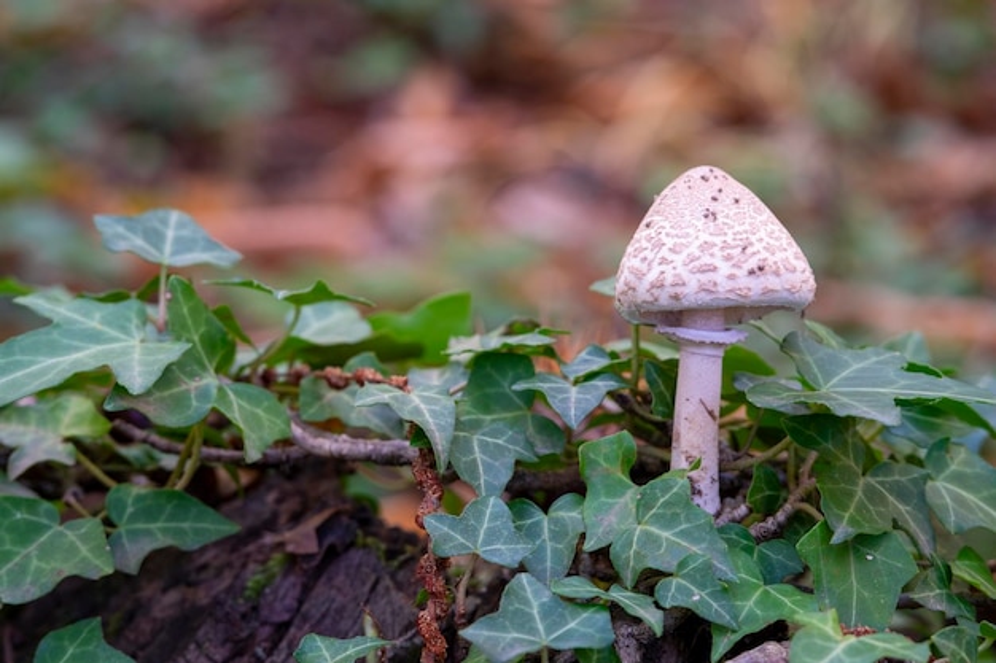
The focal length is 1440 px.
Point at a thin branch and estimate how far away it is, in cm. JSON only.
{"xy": [288, 453], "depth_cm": 47.1}
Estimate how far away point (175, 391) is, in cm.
42.6
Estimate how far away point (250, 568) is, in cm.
46.6
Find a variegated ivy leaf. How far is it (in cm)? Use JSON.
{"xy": [643, 514], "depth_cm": 39.0}
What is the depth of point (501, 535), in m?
0.39
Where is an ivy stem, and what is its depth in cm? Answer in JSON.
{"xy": [463, 592], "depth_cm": 39.7}
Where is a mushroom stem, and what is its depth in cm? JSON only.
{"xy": [699, 399], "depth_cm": 41.4}
